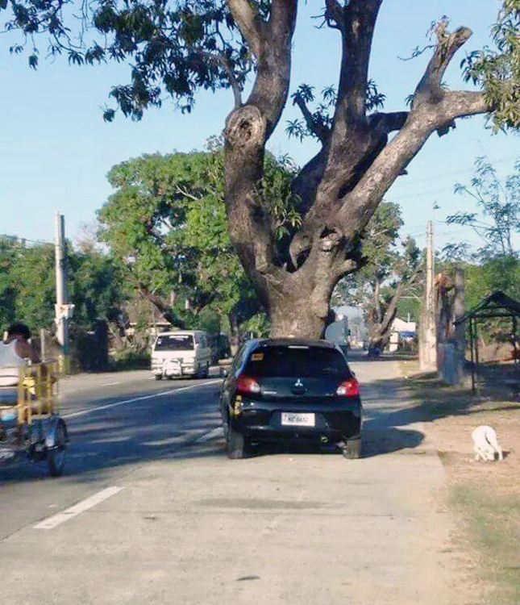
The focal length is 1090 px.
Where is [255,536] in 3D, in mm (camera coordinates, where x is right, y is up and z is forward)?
(-43, -2075, 9688)

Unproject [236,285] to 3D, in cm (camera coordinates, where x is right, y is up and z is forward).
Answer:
(-128, 95, 5944)

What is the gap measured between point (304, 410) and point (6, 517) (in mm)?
5122

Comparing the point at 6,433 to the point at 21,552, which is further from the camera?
the point at 6,433

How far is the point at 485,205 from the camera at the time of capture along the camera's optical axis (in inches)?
1204

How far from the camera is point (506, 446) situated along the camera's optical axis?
16.7m

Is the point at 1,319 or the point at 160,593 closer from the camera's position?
the point at 160,593

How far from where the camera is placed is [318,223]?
57.5 feet

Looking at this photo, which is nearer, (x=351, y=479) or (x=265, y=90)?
(x=351, y=479)

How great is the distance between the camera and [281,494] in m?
12.0

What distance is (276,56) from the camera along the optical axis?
16.7 meters

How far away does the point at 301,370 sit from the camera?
49.1 ft

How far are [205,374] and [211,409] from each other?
2016 centimetres

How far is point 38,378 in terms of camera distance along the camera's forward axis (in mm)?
12852

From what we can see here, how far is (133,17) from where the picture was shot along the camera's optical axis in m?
17.5

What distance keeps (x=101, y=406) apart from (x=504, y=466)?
45.1 ft

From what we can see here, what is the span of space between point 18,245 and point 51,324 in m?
5.34

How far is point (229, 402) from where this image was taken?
1526cm

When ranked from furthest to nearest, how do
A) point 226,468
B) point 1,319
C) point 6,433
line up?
point 1,319 → point 226,468 → point 6,433

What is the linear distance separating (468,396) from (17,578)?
22.4 m

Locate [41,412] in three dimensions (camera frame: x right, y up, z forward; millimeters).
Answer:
(-2608, -1314, 13008)

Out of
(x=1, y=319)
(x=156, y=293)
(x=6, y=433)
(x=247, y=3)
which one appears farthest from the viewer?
(x=156, y=293)

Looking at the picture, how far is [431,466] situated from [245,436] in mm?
2528
